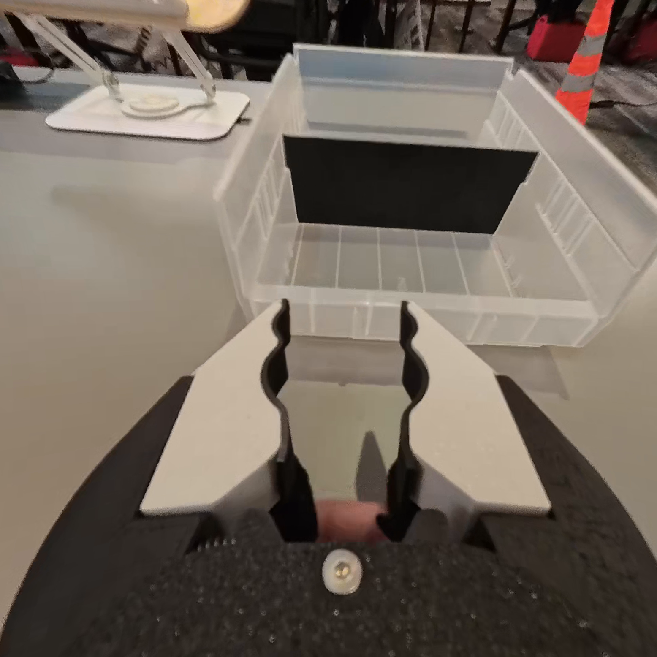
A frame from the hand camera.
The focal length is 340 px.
- What is the depth separation between the spot at pixel column 12, row 474 and the spot at pixel column 353, row 252, the farther of the two? Write numbers in words.
- four inches
- Camera-to-spot at pixel column 420, row 96 range? Write numbers in words.
- fourteen inches
- Which of these two is further from the camera: the spot at pixel column 461, row 309, the spot at pixel column 648, row 93?
- the spot at pixel column 648, row 93
- For this image, determine the depth of the spot at pixel column 46, row 99. Write numbers in words.
- twenty inches
